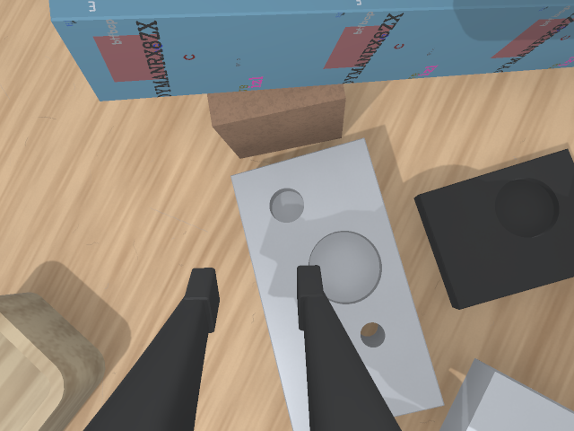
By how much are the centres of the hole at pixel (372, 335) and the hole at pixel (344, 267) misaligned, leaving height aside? 3 cm
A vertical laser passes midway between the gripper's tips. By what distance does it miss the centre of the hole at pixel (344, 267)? 3 cm
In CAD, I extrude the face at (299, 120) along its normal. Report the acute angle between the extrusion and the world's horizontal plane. 0°
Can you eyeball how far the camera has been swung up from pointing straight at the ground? 9°
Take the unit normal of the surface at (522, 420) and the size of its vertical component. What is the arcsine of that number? 90°
